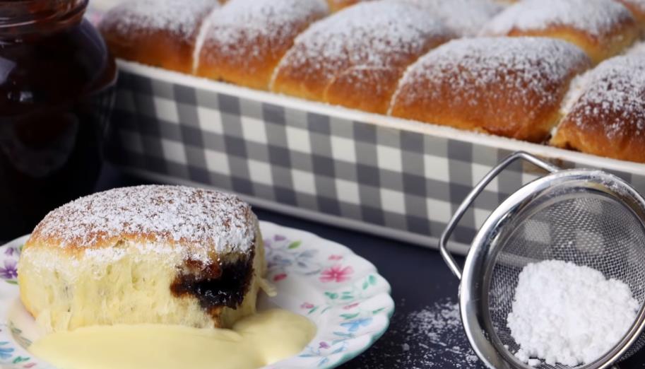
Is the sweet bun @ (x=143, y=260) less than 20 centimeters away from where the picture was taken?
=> No.
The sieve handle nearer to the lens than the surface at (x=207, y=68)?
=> Yes.
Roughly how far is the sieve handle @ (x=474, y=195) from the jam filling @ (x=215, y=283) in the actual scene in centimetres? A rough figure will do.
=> 9 centimeters.
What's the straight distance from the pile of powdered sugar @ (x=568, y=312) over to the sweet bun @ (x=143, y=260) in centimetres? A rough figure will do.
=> 14 centimeters.
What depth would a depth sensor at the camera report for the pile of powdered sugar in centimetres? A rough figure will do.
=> 46 centimeters.
